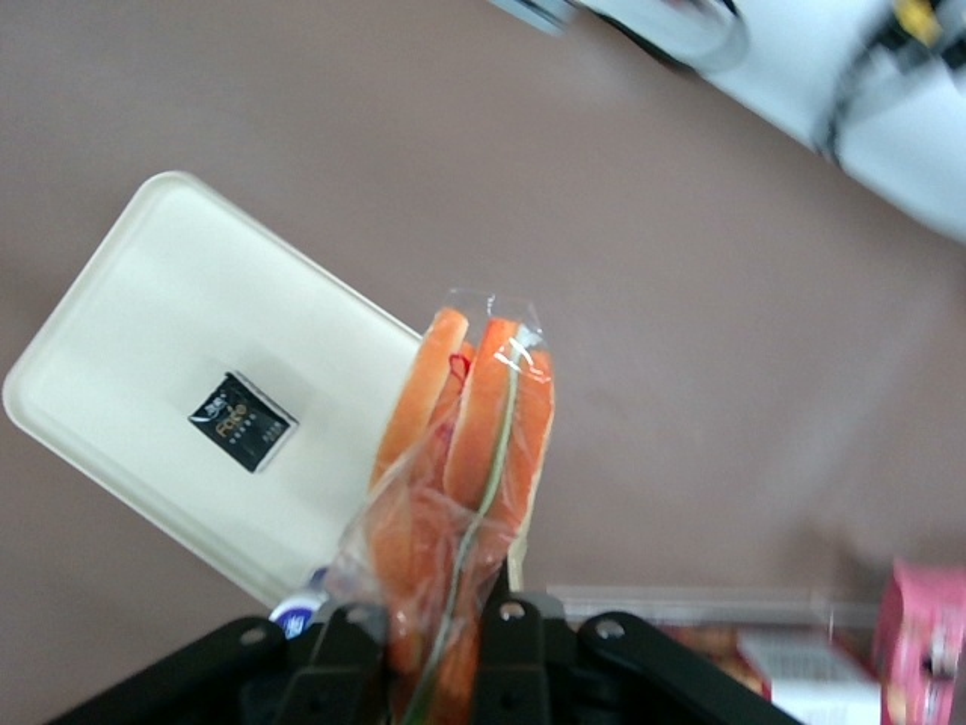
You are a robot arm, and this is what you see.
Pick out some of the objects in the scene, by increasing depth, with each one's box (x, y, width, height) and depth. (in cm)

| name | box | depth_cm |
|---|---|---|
| pink box | [872, 562, 94, 163] | 43.5 |
| clear plastic container | [549, 586, 332, 139] | 44.0 |
| small black packet | [189, 373, 108, 100] | 48.5 |
| white rectangular tray | [3, 172, 415, 434] | 51.8 |

